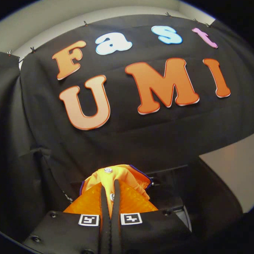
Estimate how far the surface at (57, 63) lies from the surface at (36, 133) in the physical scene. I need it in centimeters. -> 61 cm
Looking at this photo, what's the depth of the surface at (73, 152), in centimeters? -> 76 cm
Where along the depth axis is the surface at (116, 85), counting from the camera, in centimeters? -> 63 cm
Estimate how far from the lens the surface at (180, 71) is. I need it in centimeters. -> 58 cm
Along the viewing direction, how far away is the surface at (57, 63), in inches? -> 26 in
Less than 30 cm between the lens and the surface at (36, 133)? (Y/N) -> N
